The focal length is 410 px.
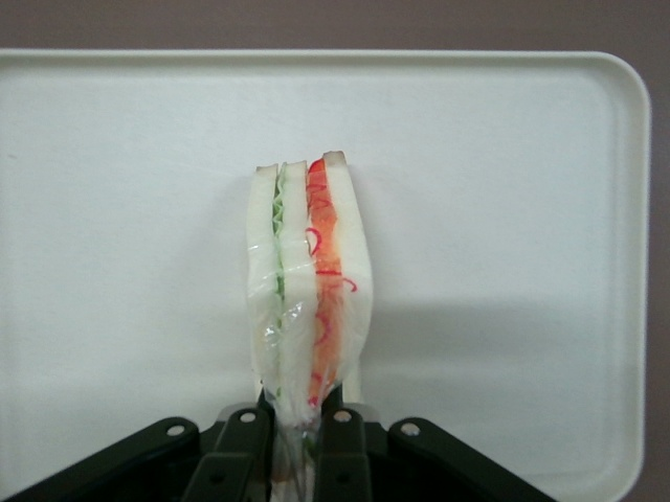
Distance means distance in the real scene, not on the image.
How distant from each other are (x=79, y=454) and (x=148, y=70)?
0.219 m

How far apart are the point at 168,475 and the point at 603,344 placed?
24.9 centimetres

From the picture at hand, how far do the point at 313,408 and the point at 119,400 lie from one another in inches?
6.36

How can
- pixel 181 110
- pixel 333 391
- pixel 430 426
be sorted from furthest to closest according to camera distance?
1. pixel 181 110
2. pixel 333 391
3. pixel 430 426

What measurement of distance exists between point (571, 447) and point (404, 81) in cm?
24.1

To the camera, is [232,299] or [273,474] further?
[232,299]

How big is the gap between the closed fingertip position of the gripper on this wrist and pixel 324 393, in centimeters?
3.9

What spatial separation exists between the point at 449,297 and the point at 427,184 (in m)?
0.066

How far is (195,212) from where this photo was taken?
226mm

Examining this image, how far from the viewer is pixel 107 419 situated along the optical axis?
0.752 feet

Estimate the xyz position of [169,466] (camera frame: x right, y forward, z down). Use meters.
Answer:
(-0.043, 0.102, 0.053)

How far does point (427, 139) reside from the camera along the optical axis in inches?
9.11

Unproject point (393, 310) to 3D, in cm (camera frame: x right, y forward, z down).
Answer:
(3.2, 23.3, 3.1)

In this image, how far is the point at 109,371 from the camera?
228 millimetres

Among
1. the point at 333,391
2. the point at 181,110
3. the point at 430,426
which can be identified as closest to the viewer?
the point at 430,426

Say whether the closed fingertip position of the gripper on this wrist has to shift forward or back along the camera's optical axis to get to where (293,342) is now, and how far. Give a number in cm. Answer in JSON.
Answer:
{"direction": "back", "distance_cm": 3.4}

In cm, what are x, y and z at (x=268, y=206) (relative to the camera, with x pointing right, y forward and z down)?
(-2.9, 16.8, -2.1)

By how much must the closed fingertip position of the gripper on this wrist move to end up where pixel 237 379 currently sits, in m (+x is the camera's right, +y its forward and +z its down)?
(-0.046, 0.069, 0.018)

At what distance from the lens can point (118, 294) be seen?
8.88 inches

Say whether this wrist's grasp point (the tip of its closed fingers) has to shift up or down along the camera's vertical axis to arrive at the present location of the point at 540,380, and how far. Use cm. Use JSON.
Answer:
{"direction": "down", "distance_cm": 2.2}

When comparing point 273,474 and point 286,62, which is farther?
point 286,62

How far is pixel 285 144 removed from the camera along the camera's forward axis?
0.227m

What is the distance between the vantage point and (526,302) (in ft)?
0.787

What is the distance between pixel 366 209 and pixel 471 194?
0.062 metres

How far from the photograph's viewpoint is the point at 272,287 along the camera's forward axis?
5.40 inches

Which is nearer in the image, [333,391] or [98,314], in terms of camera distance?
[333,391]

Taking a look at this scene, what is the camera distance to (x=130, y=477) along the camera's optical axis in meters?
0.093
